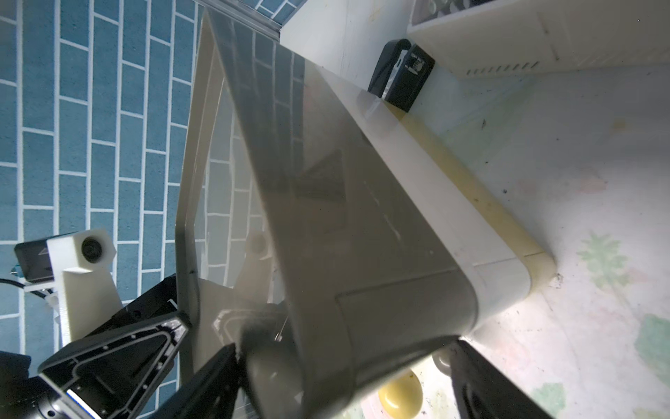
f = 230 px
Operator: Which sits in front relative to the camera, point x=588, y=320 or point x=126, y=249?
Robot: point x=588, y=320
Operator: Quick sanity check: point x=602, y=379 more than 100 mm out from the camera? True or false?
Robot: true
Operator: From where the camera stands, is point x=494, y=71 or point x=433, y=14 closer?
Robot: point x=433, y=14
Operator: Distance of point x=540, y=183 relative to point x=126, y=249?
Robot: 703 mm
